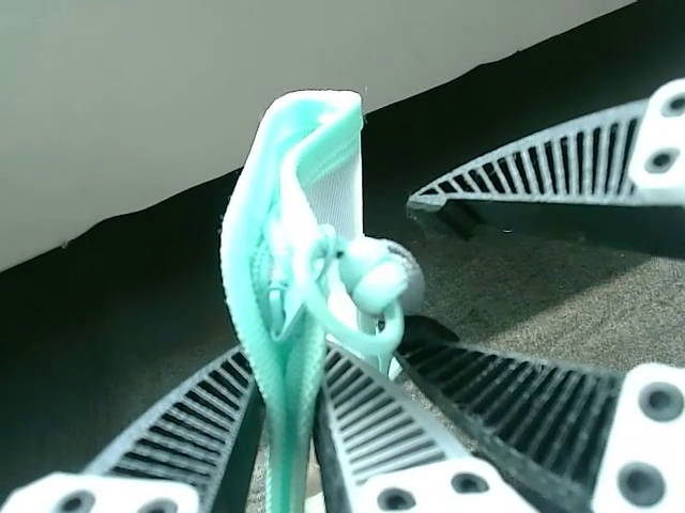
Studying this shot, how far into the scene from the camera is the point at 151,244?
357 millimetres

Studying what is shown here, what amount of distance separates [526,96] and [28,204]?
0.406 m

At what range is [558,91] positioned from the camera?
1.150 feet

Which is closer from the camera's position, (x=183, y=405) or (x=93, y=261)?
(x=183, y=405)

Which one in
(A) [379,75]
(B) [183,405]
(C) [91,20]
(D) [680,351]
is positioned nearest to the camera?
(B) [183,405]

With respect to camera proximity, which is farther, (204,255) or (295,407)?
(204,255)

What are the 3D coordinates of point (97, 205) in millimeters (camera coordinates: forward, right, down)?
(425, -203, -39)

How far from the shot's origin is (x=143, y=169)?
41.2cm

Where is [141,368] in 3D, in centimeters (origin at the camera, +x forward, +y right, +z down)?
(31.4, -12.2, 7.6)

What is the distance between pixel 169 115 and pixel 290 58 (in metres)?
0.109

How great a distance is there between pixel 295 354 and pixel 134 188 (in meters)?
0.363

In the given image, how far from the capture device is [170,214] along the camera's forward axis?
36.6 centimetres

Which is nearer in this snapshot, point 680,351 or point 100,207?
point 680,351

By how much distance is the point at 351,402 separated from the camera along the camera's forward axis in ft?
0.315

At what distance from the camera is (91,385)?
0.315 meters

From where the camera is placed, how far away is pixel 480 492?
0.236 ft

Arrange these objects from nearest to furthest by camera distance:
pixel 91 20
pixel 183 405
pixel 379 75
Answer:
pixel 183 405, pixel 91 20, pixel 379 75

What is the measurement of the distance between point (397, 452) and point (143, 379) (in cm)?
26.5

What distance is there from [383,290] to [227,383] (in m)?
0.039

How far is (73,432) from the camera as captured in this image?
0.303m

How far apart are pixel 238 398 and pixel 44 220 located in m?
0.396

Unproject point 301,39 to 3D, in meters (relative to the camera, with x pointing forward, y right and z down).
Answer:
(0.401, -0.024, -0.174)

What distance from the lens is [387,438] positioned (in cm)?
8.7
